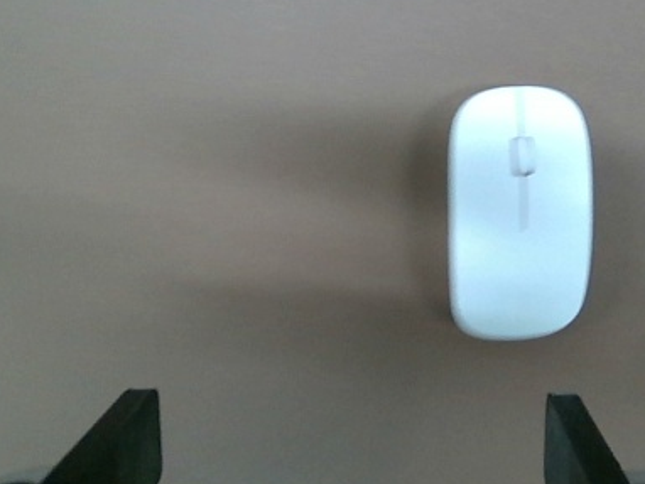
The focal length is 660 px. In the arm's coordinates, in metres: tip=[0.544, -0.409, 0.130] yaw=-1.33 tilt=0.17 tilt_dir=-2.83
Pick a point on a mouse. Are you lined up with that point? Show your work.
Mouse: pixel (519, 154)
Where the gripper would land: (367, 221)
Gap right in the picture ≈ 0.063 m
Gap up in the picture ≈ 0.034 m
Picture right, in the arm's axes = (cos(yaw), sin(yaw)) = (cos(-1.33), sin(-1.33)) = (0.238, -0.971)
Picture up, in the arm's axes = (-sin(yaw), cos(yaw)) = (0.971, 0.238)
Move = gap right × picture right + gap up × picture up = 0.063 × (0.238, -0.971) + 0.034 × (0.971, 0.238) = (0.048, -0.053) m
Target = tip + move = (0.544, -0.409) + (0.048, -0.053) = (0.592, -0.462) m
Length of the move = √(0.048² + (-0.053)²) = 0.072 m
Lined up (within 0.02 m)? 0.072 ≥ 0.02, so no
